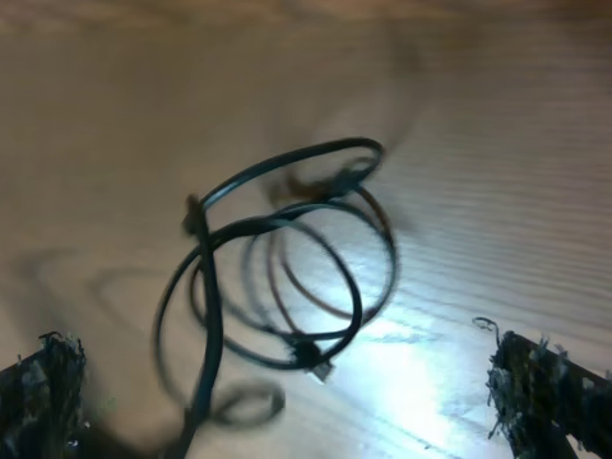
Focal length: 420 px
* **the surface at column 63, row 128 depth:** 33.2 centimetres
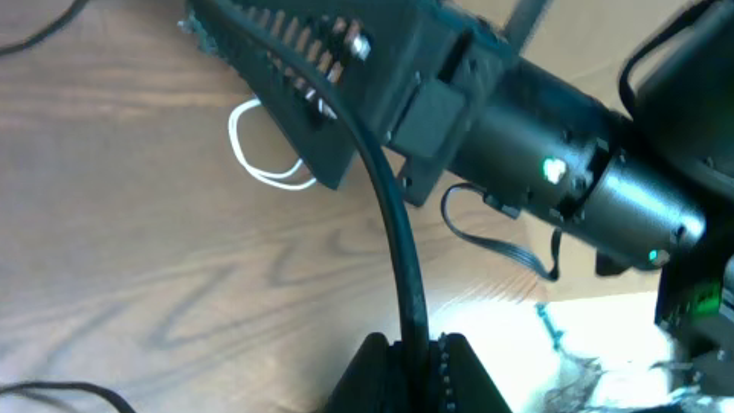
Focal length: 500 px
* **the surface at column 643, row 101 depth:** 16.7 centimetres
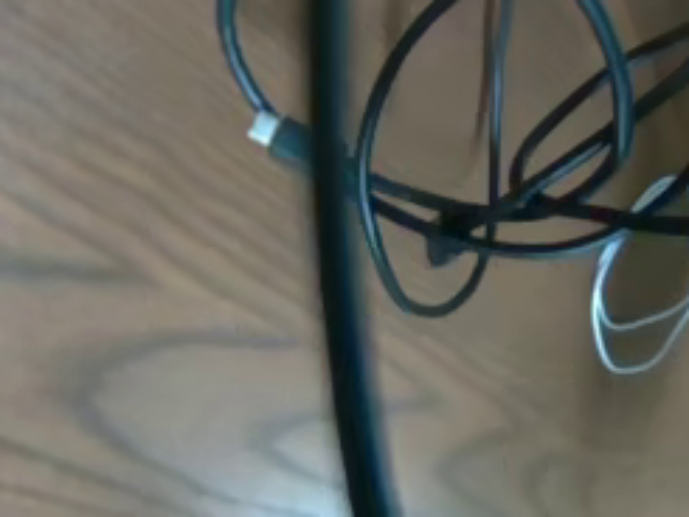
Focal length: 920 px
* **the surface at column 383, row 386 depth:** 43.9 centimetres
